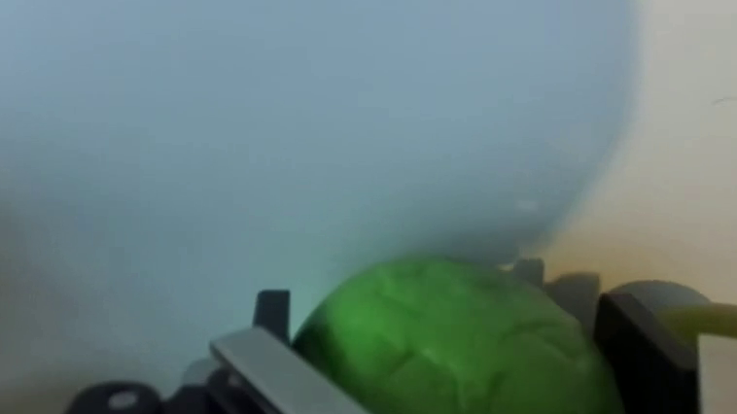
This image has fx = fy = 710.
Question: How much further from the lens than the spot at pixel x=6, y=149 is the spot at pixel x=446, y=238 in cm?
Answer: From the camera, the spot at pixel x=446, y=238 is more distant than the spot at pixel x=6, y=149 by 4.0cm.

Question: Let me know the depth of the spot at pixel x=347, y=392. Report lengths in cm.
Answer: The distance from the camera to the spot at pixel x=347, y=392 comes out to 12.7cm.

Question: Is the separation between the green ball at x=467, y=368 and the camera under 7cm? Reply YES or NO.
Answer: NO

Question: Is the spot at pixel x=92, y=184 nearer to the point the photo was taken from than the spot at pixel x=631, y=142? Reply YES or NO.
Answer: YES

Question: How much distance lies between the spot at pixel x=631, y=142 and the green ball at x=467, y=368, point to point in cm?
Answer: The 3D distance between the spot at pixel x=631, y=142 and the green ball at x=467, y=368 comes to 10.3cm.

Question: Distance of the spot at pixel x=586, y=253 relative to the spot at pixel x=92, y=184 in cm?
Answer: Between the spot at pixel x=92, y=184 and the spot at pixel x=586, y=253, the distance is 13.4cm.

